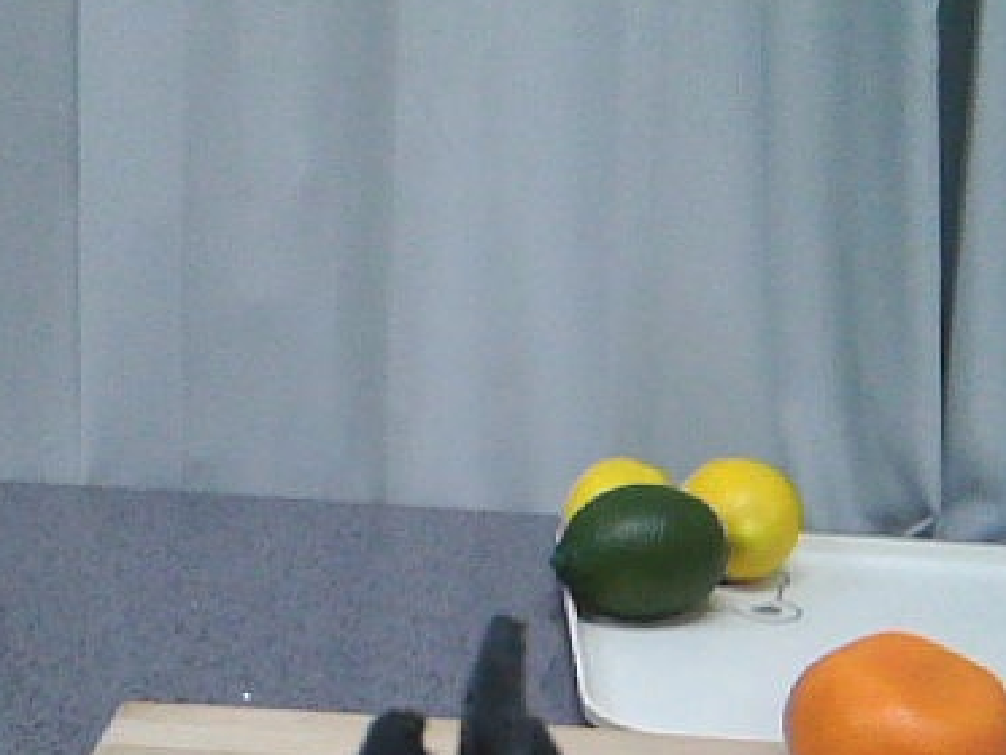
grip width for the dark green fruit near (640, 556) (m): 0.083
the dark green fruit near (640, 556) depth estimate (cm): 62.1
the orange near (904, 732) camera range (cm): 42.3
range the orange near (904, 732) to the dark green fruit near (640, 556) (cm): 21.2
